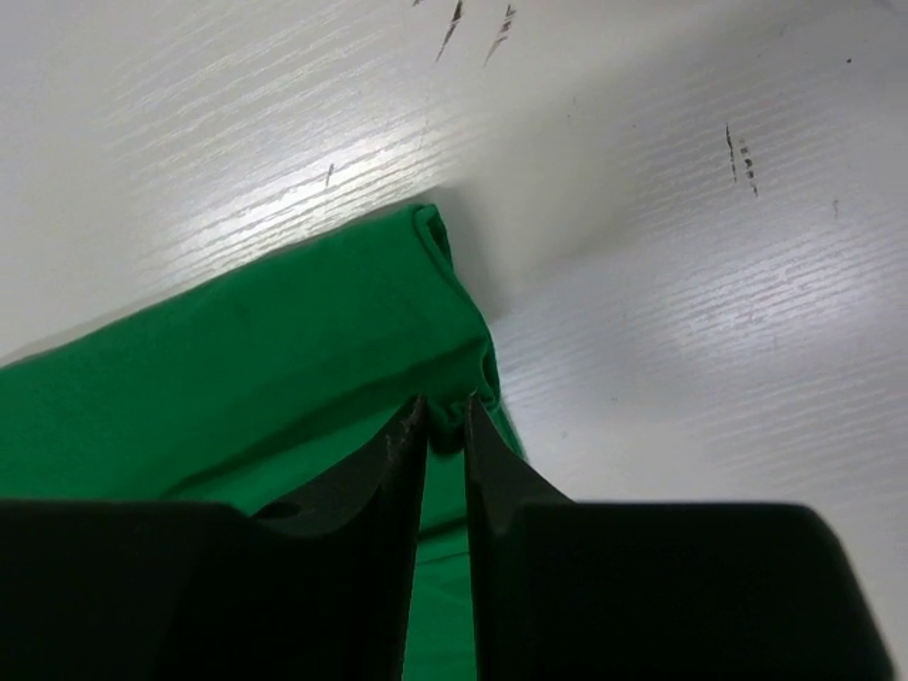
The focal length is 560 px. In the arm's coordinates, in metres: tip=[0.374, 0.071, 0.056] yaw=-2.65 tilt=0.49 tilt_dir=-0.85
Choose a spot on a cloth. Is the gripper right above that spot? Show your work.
Cloth: at (224, 393)
Spot straight below the gripper: (462, 353)
Gap right in the picture ~ -0.086 m
Gap up in the picture ~ -0.020 m
Picture right, in the arm's axes = (cos(yaw), sin(yaw)) = (cos(-2.65), sin(-2.65)) = (-0.882, -0.472)
Picture up, in the arm's axes = (-sin(yaw), cos(yaw)) = (0.472, -0.882)
Move = gap right * picture right + gap up * picture up = -0.086 * (-0.882, -0.472) + (-0.020) * (0.472, -0.882) = (0.066, 0.058) m
Goal = tip + move = (0.374, 0.071) + (0.066, 0.058) = (0.440, 0.129) m
Distance to move = sqrt(0.066**2 + 0.058**2) = 0.088 m
Lined up (within 0.02 m)? 0.088 >= 0.02, so no
